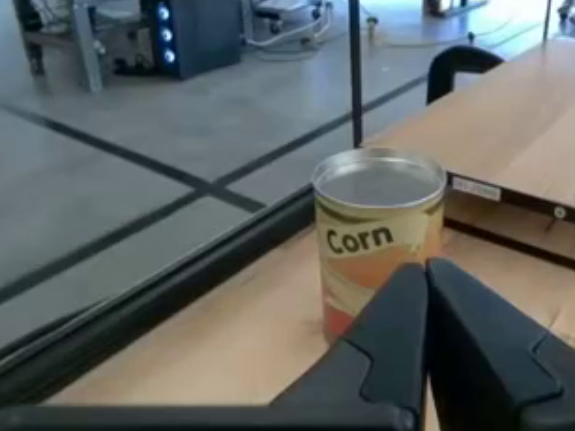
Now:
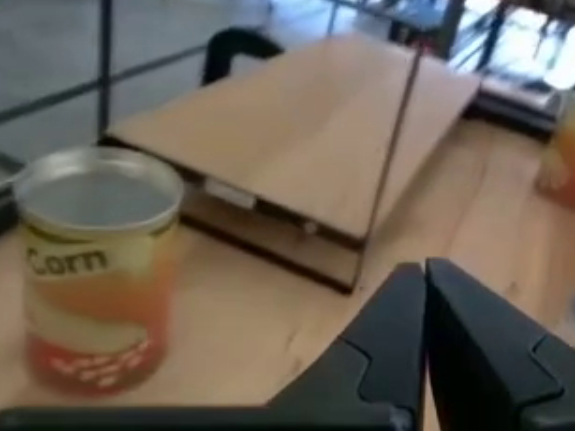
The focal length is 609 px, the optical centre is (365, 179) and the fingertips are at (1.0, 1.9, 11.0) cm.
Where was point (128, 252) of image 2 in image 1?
[408, 227]
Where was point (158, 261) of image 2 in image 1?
[430, 240]
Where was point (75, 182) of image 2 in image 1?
[358, 176]
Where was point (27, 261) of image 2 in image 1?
[327, 243]
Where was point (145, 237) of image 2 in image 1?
[422, 214]
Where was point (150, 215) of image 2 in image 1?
[424, 195]
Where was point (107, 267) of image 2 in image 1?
[392, 242]
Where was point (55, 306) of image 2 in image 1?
[351, 280]
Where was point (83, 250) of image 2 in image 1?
[372, 227]
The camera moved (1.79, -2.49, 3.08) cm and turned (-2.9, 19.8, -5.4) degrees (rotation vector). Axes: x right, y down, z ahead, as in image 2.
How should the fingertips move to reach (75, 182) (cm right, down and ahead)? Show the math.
In image 1: (358, 176)
Lens distortion: small
Corrected for the turn = (358, 176) rotated by (2.9, -19.8, 5.4) degrees = (140, 132)
Parallax in x = 140 - 75 = 65 px
Pixels from centre = 140 - 365 = -225 px
Depth = (focal length × move right - pixels from centre × move ahead) / parallax = (609 × 1.79 - (-225) × 3.08) / 65 = (1090.11 - (-693)) / 65 = 1783.11 / 65 = 27.4 cm
Right of the camera = (x - centre x) × depth / focal length = (75 - 365) × 27.4 / 609 = -13.0 cm
Down from the camera = (y - centre y) × depth / focal length = (182 - 179) × 27.4 / 609 = 0.1 cm
Offset = (right, down, depth) - fingertips = (-13.0, 0.1, 27.4) - (1.0, 1.9, 11.0) = (-14.0, -1.8, 16.4) cm
Is that point where the fingertips would close? no
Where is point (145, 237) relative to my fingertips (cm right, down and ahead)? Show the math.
In image 1: (422, 214)
Lens distortion: small
Corrected for the turn = (422, 214) rotated by (2.9, -19.8, 5.4) degrees = (206, 179)
Parallax in x = 206 - 145 = 61 px
Pixels from centre = 206 - 365 = -159 px
Depth = (focal length × move right - pixels from centre × move ahead) / parallax = (609 × 1.79 - (-159) × 3.08) / 61 = (1090.11 - (-489.72)) / 61 = 1579.83 / 61 = 25.9 cm
Right of the camera = (x - centre x) × depth / focal length = (145 - 365) × 25.9 / 609 = -9.4 cm
Down from the camera = (y - centre y) × depth / focal length = (237 - 179) × 25.9 / 609 = 2.5 cm
Offset = (right, down, depth) - fingertips = (-9.4, 2.5, 25.9) - (1.0, 1.9, 11.0) = (-10.4, 0.6, 14.9) cm
Is that point where the fingertips would close? no
